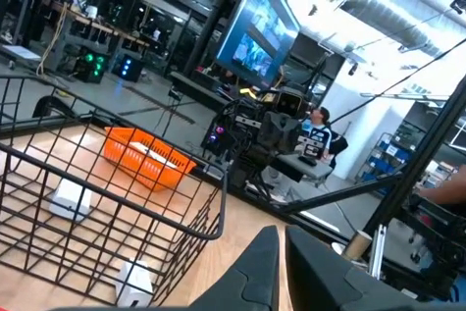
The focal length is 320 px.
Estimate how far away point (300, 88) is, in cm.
63.5
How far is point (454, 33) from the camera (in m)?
3.960
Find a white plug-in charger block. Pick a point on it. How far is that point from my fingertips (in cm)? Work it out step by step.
Where the fingertips would meet: at (279, 235), depth ≈ 11.0 cm
White plug-in charger block: at (67, 195), depth ≈ 37.8 cm
Ahead = object depth − fingertip depth = 37.8 − 11.0 = 26.8 cm
Right of the fingertips ≈ -22.9 cm
Down from the fingertips ≈ 0.0 cm
Total distance = √(ahead² + right² + down²) = √(26.8² + (-22.9)² + 0.0²) = 35.3 cm
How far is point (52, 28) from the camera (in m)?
3.692
